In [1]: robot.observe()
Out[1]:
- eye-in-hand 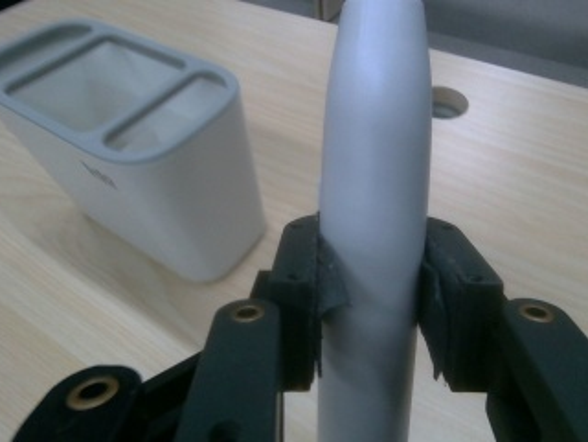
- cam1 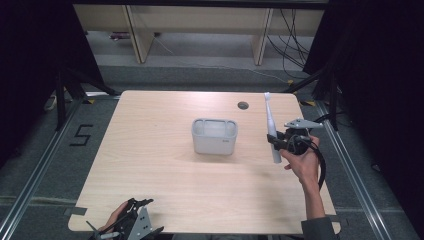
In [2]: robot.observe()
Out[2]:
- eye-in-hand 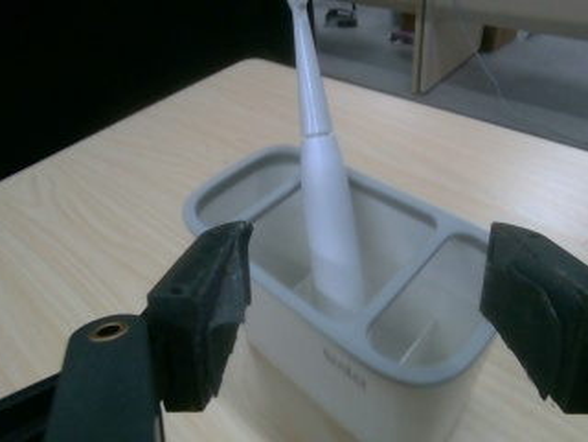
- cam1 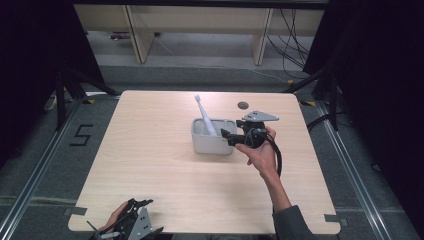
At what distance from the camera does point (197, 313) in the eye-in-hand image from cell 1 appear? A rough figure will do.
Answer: 25 cm
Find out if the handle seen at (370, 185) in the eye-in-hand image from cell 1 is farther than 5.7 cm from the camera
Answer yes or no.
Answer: yes
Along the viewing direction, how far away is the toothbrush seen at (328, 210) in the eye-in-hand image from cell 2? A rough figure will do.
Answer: 19 cm
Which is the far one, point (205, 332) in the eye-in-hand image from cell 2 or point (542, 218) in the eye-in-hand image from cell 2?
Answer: point (542, 218) in the eye-in-hand image from cell 2
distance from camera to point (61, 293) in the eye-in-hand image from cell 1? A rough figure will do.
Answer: 27 cm
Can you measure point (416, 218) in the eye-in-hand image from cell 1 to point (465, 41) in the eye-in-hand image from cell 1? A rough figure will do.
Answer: 180 cm
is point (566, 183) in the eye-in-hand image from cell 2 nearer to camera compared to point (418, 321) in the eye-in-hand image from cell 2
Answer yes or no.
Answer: no
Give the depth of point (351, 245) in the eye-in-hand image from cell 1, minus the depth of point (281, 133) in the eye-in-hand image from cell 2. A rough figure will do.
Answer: -35 cm
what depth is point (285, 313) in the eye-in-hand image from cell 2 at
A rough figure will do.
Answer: 15 cm
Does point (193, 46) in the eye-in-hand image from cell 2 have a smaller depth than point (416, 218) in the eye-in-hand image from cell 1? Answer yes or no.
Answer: no
